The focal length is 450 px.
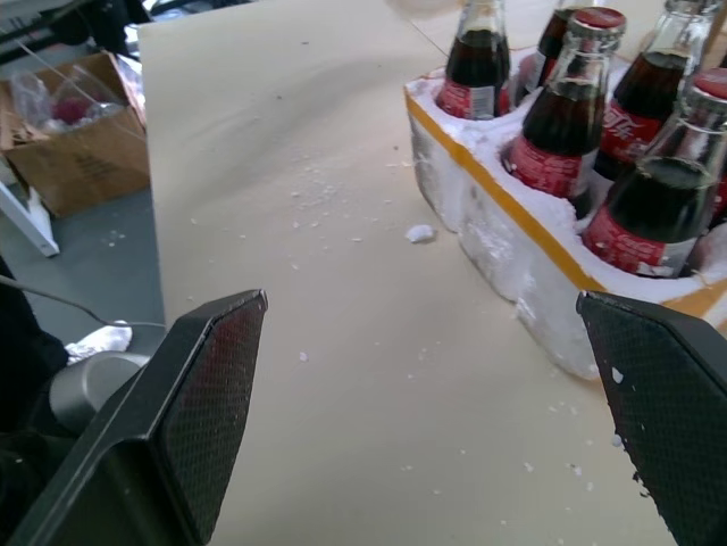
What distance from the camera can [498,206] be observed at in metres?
0.28

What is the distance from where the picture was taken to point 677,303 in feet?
0.70

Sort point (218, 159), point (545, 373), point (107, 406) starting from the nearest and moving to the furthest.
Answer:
point (107, 406) → point (545, 373) → point (218, 159)

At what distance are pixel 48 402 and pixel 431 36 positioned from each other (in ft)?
2.06

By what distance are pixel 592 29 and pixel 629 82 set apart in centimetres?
7.2

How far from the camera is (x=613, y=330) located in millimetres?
89

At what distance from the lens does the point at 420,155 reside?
0.37 metres

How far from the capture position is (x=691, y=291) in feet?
0.70

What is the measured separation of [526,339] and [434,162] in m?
0.15

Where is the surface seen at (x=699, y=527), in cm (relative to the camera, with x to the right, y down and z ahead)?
(5.0, 3.7, 6.5)

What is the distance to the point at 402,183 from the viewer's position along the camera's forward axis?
17.05 inches

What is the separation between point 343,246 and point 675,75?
0.837 ft

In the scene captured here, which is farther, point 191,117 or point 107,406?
point 191,117

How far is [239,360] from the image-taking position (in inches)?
3.33

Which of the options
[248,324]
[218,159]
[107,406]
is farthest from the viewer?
[218,159]

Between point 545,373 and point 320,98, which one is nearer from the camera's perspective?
point 545,373

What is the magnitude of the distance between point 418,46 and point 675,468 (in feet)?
2.05

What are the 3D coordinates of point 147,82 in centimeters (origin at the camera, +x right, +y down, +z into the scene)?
(-29.0, -26.0, 61.0)

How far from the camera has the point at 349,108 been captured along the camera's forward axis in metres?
0.52

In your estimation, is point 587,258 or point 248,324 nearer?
point 248,324

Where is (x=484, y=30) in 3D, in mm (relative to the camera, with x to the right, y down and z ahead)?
(84, -161, 296)

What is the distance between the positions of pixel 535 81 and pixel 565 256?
0.594ft

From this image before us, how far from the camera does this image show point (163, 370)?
6.5 centimetres
